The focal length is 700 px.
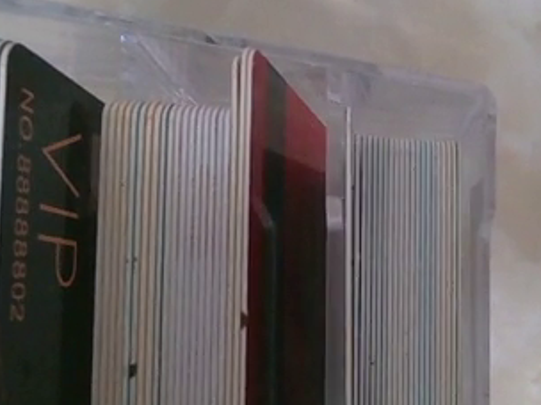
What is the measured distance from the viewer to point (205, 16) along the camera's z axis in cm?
16.6

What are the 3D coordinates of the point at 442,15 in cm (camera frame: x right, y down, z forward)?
(4.4, -4.8, 18.0)

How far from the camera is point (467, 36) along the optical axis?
0.594 feet

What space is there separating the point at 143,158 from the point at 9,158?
0.054 feet

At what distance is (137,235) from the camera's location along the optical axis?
0.088m

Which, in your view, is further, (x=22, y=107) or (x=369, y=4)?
(x=369, y=4)

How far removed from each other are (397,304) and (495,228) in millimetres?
80

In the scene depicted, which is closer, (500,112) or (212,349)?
(212,349)

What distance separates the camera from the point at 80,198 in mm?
88

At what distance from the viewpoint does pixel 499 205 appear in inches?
6.98

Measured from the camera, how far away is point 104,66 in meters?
0.158

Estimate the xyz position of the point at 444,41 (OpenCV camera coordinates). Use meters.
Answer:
(0.045, -0.041, 0.179)

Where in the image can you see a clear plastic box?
[419,109]

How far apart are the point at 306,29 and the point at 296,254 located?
3.49 inches

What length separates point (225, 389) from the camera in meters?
0.085

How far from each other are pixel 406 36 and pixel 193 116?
0.102m

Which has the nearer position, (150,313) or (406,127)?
(150,313)

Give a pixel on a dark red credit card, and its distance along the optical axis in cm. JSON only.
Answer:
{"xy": [292, 277], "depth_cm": 9.6}

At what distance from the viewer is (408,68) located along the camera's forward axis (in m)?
0.176
